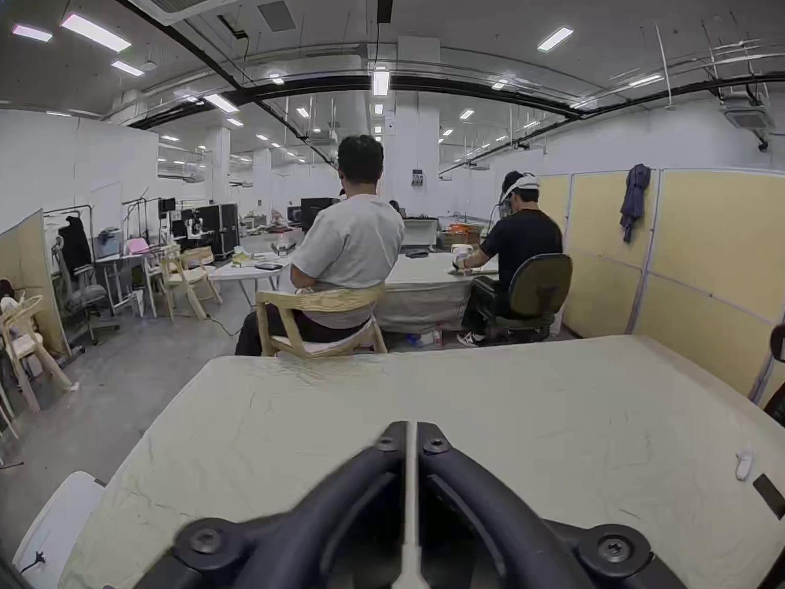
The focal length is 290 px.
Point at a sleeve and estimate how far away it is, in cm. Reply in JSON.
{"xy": [323, 243], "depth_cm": 97.2}
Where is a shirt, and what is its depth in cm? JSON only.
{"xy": [525, 235], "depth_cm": 149.6}
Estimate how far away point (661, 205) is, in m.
1.322
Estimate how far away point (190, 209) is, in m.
4.731
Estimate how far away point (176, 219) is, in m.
4.731
